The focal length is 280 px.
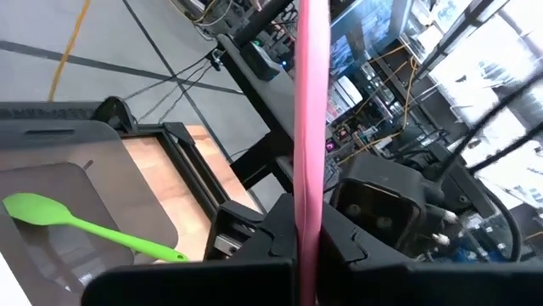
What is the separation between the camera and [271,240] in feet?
0.23

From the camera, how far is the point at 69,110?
756 mm

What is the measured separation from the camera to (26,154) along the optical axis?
0.32m

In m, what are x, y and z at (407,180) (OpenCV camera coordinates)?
(0.074, 0.013, 0.152)

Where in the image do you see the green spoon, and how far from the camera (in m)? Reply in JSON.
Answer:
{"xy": [77, 223], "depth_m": 0.299}

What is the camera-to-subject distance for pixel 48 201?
30.8cm

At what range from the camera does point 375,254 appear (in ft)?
0.20

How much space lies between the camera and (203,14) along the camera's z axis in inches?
150.13

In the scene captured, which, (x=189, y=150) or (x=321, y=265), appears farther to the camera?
(x=189, y=150)

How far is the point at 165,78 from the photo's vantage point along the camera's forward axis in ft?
7.63

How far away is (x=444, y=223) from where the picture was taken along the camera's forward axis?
0.494ft

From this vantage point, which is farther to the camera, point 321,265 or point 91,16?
point 91,16

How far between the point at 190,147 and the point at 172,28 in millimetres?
3003

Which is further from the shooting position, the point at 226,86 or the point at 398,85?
the point at 398,85

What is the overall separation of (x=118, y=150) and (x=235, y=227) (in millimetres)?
272

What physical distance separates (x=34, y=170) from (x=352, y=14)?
77.4cm

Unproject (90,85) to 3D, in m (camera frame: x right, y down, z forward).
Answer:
(-1.088, -0.419, 1.616)

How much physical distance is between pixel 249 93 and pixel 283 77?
0.37 metres

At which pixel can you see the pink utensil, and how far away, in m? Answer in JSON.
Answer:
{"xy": [311, 127], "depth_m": 0.071}
